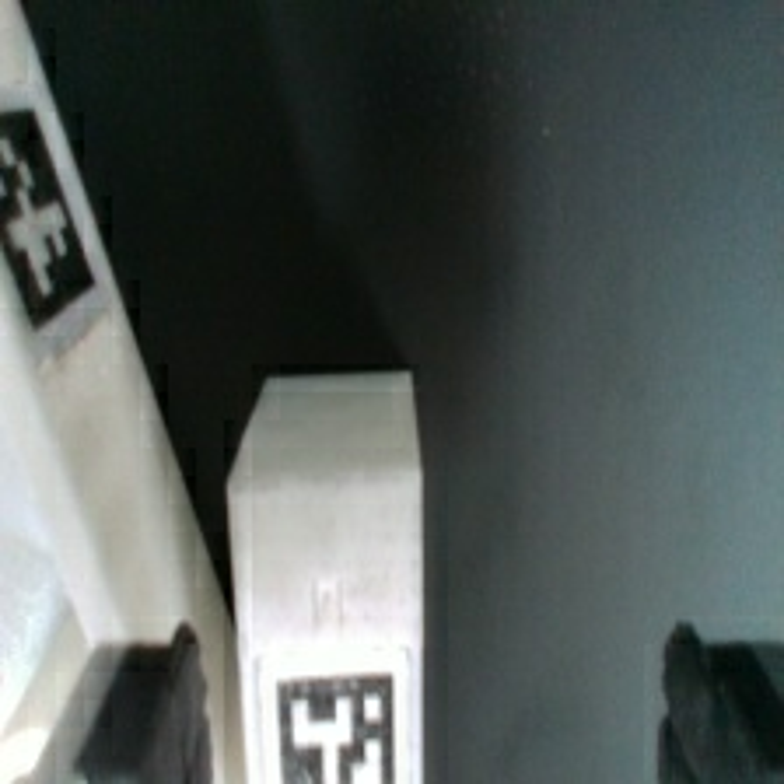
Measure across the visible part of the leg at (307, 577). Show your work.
Actual size: about 3.0 cm
Endpoints: (232, 577), (421, 577)
Apparent size = 421 - 232 = 189 px
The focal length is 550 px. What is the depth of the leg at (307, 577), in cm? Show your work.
Depth = focal length * actual size / apparent size = 550 * 3.0 / 189 = 8.7 cm
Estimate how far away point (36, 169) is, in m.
0.094
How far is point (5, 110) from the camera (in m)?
0.090
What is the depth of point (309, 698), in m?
0.094
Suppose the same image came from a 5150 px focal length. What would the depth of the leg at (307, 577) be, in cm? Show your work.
Depth = focal length * actual size / apparent size = 5150 * 3.0 / 189 = 81.7 cm
